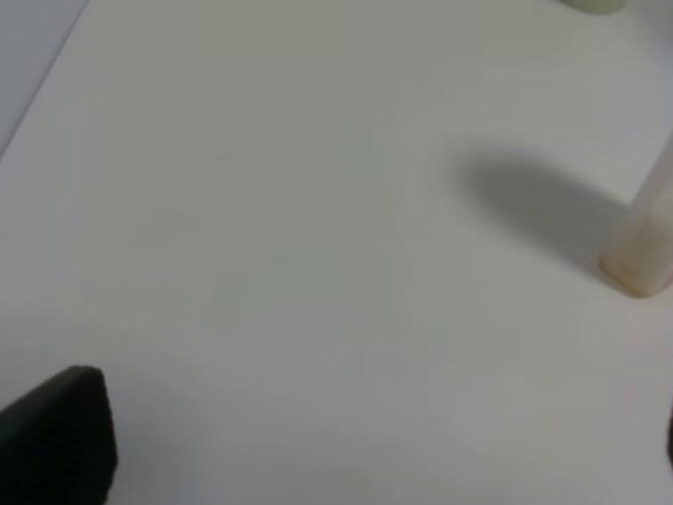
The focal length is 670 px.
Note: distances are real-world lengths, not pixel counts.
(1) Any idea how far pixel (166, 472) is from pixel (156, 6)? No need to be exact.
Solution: around 382 millimetres
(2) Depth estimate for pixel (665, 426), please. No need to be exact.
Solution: around 321 millimetres
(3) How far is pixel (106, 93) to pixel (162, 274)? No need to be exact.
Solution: around 169 millimetres
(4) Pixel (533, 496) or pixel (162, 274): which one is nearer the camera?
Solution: pixel (533, 496)
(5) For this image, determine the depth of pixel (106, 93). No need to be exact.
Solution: around 473 millimetres
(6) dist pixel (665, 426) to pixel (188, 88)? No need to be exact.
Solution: around 361 millimetres
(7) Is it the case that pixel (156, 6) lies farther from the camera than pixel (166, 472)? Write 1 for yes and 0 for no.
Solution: 1
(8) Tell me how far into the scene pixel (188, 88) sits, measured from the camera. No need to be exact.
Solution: around 478 millimetres
